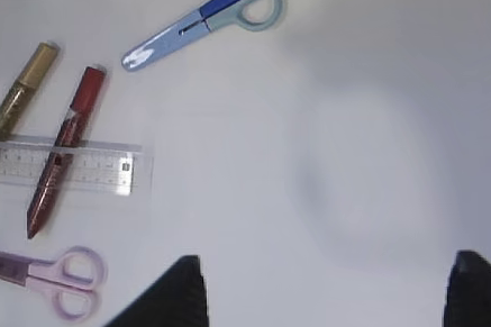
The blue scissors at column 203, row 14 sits 30.6 cm from the gripper's fingertips.
